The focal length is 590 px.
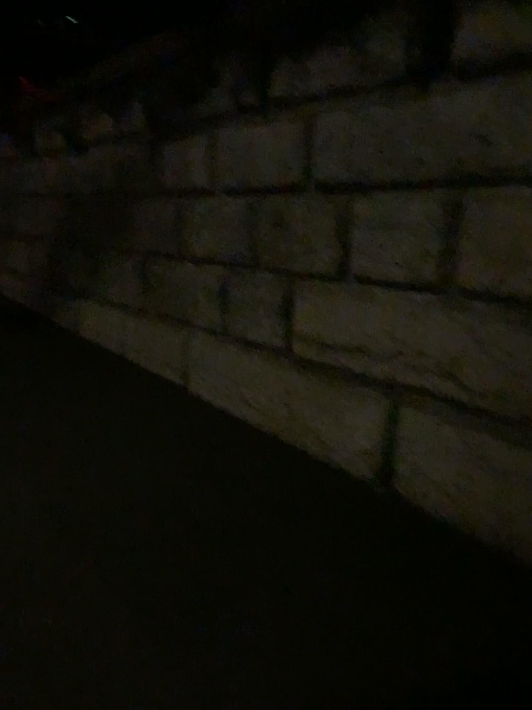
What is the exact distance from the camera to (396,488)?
2795 mm

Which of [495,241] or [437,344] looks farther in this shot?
[437,344]

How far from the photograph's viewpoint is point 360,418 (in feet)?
9.76

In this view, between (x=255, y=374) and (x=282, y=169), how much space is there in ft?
3.94

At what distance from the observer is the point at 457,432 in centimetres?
257

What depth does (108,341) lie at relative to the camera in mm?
4930

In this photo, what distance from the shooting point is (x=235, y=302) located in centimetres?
372

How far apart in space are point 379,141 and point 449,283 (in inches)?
28.7

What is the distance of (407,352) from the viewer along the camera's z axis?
2.70 metres

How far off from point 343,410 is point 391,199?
108cm

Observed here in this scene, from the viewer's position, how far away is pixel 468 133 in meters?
2.38

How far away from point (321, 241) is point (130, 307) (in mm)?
2054

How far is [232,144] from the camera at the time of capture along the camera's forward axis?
140 inches

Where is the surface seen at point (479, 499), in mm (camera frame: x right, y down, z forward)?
(896, 635, 2463)

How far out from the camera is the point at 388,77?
2.66 meters

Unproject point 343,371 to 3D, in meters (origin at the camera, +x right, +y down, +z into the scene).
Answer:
(0.40, 0.13, 3.02)

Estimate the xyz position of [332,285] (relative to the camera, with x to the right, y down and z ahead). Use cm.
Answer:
(35, -32, 303)

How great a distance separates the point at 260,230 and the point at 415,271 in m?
1.14

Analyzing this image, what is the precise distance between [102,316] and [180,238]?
4.13 ft
